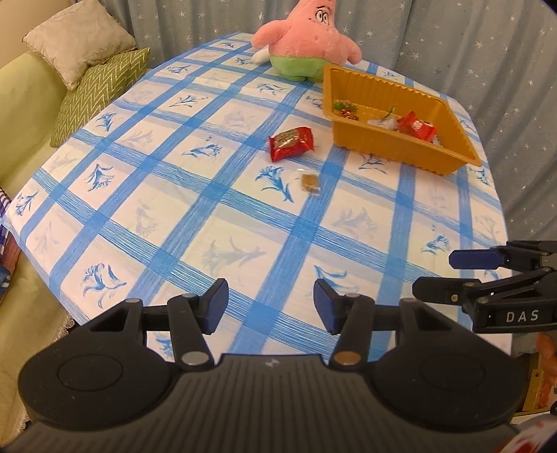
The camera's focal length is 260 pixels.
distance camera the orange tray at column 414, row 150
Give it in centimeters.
The depth is 34.0cm.
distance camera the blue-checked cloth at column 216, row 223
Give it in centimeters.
The depth is 29.6cm.
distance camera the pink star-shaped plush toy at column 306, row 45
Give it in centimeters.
The depth is 41.4cm.
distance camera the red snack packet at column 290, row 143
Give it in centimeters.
The depth is 34.3cm.
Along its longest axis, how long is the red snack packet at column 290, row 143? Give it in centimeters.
My estimate is 6.5cm.
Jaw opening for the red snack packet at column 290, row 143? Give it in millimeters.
38mm or so.
